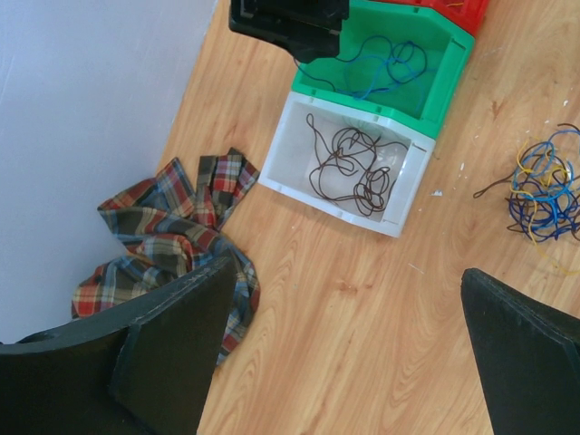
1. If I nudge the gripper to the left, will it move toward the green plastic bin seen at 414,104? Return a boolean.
False
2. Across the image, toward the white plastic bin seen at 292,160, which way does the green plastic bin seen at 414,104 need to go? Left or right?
Left.
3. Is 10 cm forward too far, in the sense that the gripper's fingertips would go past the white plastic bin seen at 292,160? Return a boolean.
False
